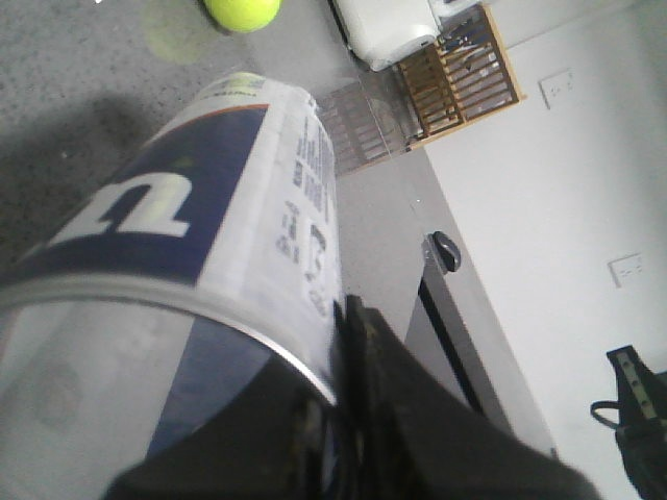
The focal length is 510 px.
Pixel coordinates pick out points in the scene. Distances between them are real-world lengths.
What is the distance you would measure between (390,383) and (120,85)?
0.839 ft

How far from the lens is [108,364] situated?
0.379 ft

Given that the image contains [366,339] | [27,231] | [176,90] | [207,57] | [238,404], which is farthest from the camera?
[207,57]

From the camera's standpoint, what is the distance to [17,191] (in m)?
0.201

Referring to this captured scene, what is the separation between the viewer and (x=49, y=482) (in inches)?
4.25

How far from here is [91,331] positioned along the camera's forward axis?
0.116 metres

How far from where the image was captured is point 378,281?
600mm

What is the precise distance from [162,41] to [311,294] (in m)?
0.288

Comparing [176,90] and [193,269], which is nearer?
[193,269]

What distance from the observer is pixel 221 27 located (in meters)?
0.424

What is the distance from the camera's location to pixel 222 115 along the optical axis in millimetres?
151

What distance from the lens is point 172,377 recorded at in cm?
11.7

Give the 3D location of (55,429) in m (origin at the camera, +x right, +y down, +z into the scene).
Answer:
(-0.060, 0.044, 0.110)

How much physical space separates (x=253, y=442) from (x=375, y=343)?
0.116 ft

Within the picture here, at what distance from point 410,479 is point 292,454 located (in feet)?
0.046

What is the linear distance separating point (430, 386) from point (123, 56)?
0.905ft

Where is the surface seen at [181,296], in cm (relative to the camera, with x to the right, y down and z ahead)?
(-2.3, 1.0, 7.6)

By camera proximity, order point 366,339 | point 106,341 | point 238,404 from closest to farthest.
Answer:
point 238,404
point 366,339
point 106,341

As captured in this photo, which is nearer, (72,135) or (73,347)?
(73,347)

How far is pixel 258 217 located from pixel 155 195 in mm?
21

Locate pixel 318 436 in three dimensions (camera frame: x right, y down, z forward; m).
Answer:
(-0.002, 0.032, 0.079)

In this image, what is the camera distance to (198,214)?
96 mm

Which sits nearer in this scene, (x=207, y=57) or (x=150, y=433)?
(x=150, y=433)
